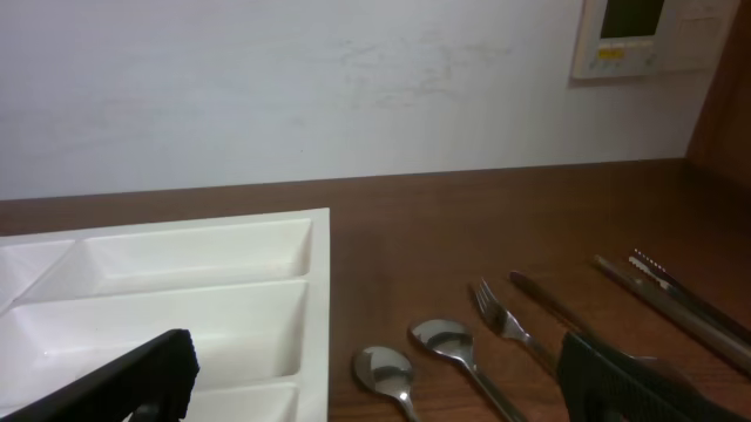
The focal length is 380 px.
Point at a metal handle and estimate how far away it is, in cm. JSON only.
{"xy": [507, 403], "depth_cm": 26.3}
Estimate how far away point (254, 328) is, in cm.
33.2
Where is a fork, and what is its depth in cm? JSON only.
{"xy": [501, 322], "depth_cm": 32.7}
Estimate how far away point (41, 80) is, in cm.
53.0
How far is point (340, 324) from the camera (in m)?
0.340
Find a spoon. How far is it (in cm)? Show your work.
Location: (381, 367)
Edges: (382, 394), (408, 360)
Apparent size = √((408 - 382)² + (394 - 360)²) = 43 px
Physical size ≈ 3.3 cm
Depth = focal length × physical size / apparent size = 380 × 3.3 / 43 = 29.2 cm
